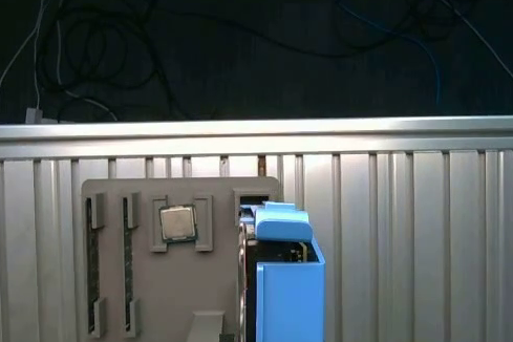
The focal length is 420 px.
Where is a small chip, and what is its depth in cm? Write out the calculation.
Position in the image: (177, 218)
Opposite edges: (177, 206), (177, 241)
Span in the image = 241 − 206 = 35 px
Physical span ≈ 3.6 cm
Depth = focal length × physical span ÷ span in the image = 420 × 3.6 ÷ 35 = 43.2 cm
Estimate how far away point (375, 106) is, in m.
1.276
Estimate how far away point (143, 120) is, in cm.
126.6
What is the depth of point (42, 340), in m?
0.443
